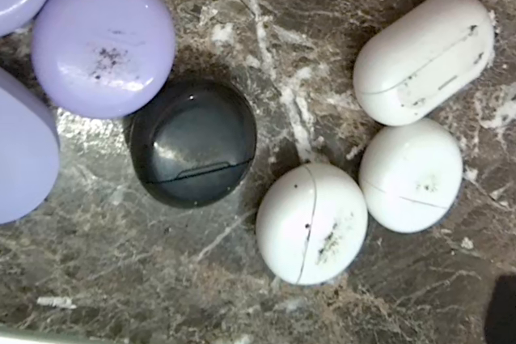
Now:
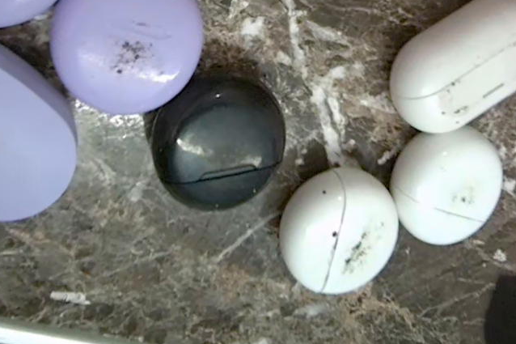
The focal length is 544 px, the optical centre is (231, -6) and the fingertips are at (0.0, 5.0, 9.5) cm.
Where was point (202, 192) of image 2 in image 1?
[180, 190]
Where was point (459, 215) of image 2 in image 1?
[424, 203]
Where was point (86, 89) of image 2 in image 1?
[66, 95]
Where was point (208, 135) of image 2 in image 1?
[183, 135]
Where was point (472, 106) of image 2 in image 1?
[429, 98]
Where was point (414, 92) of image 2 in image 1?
[375, 87]
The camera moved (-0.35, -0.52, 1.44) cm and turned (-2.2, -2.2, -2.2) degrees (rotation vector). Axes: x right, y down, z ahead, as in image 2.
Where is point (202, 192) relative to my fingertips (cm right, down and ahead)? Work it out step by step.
Match in image 1: (180, 190)
Lens distortion: small
Without the rotation = (180, 190) rotated by (2.2, 2.2, 2.2) degrees = (195, 164)
Shift in y = 164 - 192 = -28 px
Pixels from centre = 164 - (-6) = 170 px
Depth = (focal length * move down - pixels from centre * move ahead) / shift = (544 * (-0.52) - 170 * 1.44) / (-28) = (-282.88 - 244.8) / (-28) = -527.68 / (-28) = 18.8 cm
Right of the camera ~ -1.0 cm
Down from the camera ~ 6.4 cm
From the fingertips = (right, down, depth) - fingertips = (-1.0, 6.4, 18.8) - (0.0, 5.0, 9.5) = (-1.0, 1.4, 9.3) cm
Would the fingertips close on that exact spot? no
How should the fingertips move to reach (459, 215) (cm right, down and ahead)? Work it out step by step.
Match in image 1: (424, 203)
Lens distortion: small
Without the rotation = (424, 203) rotated by (2.2, 2.2, 2.2) degrees = (437, 190)
Shift in y = 190 - 215 = -25 px
Pixels from centre = 190 - (-6) = 196 px
Depth = (focal length * move down - pixels from centre * move ahead) / shift = (544 * (-0.52) - 196 * 1.44) / (-25) = (-282.88 - 282.24) / (-25) = -565.12 / (-25) = 22.6 cm
Right of the camera ~ 9.5 cm
Down from the camera ~ 8.6 cm
From the fingertips = (right, down, depth) - fingertips = (9.5, 8.6, 22.6) - (0.0, 5.0, 9.5) = (9.5, 3.6, 13.1) cm
Would the fingertips close on that exact spot? no
